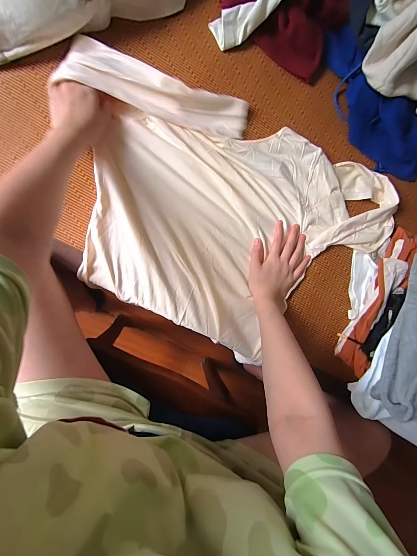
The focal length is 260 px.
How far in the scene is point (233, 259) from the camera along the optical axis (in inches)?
20.84

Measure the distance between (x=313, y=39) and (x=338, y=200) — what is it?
0.310m

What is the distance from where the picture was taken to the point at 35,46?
42.7 centimetres

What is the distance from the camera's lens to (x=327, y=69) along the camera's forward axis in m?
0.548

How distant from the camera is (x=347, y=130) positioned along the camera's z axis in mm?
560

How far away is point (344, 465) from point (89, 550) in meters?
0.223

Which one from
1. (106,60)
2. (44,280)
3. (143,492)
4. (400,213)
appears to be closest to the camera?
(143,492)

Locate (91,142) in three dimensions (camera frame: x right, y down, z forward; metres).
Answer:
(-0.198, -0.229, 0.447)

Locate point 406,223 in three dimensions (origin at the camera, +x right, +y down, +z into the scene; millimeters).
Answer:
(454, -126, 604)

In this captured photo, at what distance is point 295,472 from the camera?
0.261 m

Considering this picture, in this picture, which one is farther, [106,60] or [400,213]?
[400,213]

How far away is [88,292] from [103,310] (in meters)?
0.085

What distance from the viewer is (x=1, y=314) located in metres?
0.196

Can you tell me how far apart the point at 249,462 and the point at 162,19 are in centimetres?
82.5

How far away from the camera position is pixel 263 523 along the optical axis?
0.718ft

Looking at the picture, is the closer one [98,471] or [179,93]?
[98,471]

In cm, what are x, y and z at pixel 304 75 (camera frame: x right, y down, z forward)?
(19.4, -40.6, 52.9)

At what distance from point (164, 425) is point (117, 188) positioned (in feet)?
1.400

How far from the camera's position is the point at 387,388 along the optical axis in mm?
422

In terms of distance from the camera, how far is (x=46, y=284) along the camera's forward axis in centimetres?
39.4

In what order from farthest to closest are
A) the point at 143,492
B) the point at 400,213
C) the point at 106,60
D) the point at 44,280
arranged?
the point at 400,213 → the point at 106,60 → the point at 44,280 → the point at 143,492

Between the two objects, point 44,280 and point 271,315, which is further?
point 271,315

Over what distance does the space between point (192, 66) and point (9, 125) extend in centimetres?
34.2
